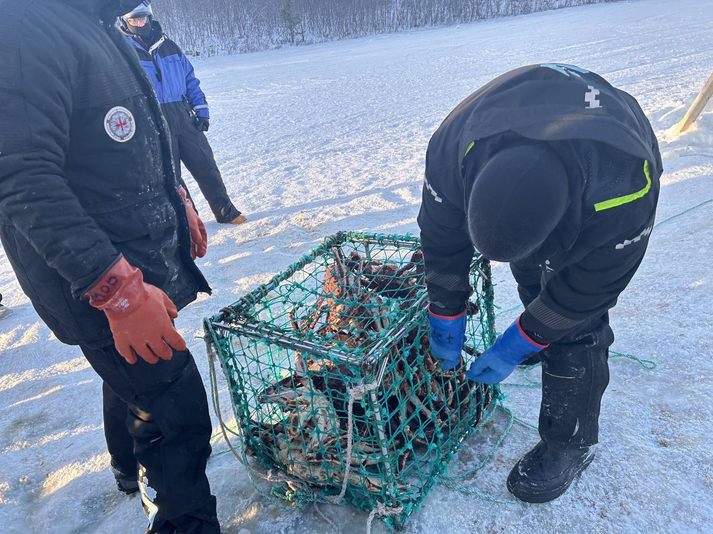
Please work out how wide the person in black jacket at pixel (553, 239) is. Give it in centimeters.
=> 55.1
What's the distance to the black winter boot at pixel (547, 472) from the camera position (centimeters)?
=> 174.3
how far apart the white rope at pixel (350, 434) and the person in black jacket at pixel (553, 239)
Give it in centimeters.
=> 73.7
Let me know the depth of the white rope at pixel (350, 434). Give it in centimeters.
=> 155.3
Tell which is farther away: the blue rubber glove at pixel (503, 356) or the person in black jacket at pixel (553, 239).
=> blue rubber glove
